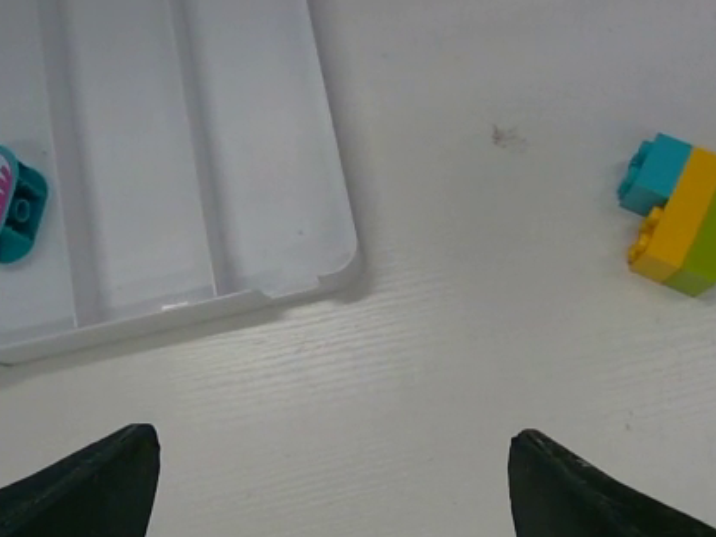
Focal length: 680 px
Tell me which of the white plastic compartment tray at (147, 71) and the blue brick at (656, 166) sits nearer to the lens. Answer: blue brick
